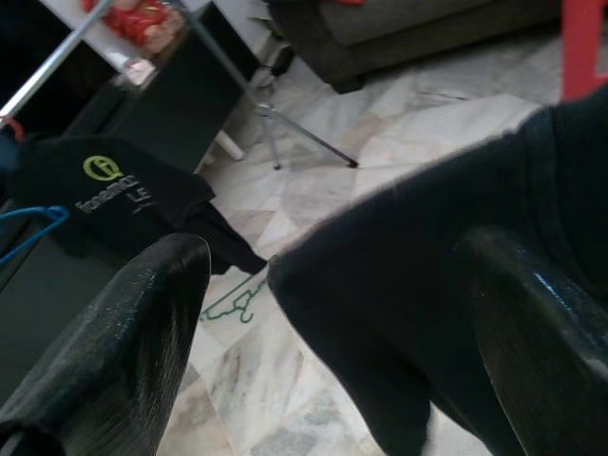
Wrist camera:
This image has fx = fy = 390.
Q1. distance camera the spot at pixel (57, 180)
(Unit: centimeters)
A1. roughly 87.1 centimeters

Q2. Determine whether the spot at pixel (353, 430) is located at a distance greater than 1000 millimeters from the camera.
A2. no

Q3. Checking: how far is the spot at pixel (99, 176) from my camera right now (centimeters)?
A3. roughly 87.4 centimeters

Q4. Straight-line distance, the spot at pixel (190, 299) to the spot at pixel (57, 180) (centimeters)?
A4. roughly 96.0 centimeters

